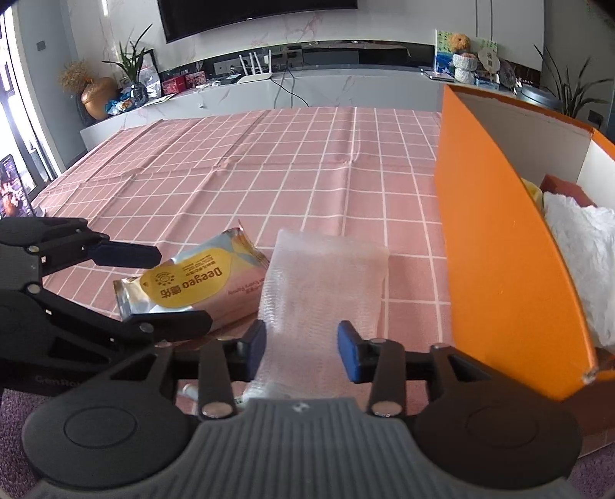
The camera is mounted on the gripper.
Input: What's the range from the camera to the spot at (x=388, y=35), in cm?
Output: 121.3
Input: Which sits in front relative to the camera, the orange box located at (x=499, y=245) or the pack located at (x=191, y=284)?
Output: orange box
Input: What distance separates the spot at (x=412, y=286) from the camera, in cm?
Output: 20.9
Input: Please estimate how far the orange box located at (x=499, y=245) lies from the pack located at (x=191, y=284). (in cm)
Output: 18.8
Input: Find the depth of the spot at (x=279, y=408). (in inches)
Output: 2.3
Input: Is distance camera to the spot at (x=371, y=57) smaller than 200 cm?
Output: yes
